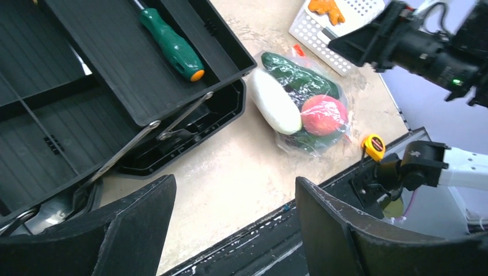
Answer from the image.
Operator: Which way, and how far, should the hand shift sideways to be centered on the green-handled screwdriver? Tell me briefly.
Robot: Close to 5.8 cm to the left.
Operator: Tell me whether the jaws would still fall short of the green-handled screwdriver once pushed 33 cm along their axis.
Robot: Nope
